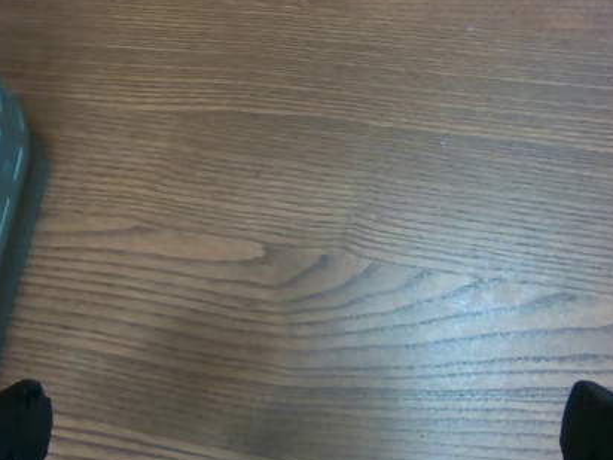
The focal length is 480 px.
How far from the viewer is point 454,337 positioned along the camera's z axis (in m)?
0.28

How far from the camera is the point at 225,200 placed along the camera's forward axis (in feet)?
1.03

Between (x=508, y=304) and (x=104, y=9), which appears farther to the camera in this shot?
(x=104, y=9)

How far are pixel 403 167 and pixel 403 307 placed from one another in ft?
0.29

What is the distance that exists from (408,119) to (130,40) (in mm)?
207

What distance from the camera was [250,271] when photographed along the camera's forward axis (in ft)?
0.99

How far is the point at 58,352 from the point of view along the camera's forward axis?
296mm

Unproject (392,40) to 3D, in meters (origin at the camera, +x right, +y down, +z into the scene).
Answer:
(0.059, -0.130, 0.335)

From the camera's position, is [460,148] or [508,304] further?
[460,148]

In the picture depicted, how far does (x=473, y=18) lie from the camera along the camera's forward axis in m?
0.34

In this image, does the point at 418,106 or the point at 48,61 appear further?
the point at 48,61

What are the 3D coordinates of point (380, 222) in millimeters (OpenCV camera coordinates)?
(46, -5, 304)

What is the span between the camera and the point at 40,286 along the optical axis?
1.007 ft

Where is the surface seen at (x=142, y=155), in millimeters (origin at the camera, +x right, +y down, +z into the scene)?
(-111, -50, 325)

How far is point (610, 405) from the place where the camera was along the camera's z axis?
7.8 cm

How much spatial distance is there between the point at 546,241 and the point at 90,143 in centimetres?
30.4

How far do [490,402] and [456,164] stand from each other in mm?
145

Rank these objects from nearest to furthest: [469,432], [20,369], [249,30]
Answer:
[469,432] < [20,369] < [249,30]

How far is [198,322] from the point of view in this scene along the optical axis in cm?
29.5

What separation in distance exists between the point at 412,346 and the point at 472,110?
0.514ft

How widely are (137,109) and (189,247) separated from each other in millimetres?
108

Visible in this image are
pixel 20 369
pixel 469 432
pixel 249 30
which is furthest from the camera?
pixel 249 30

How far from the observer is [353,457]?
0.27 m
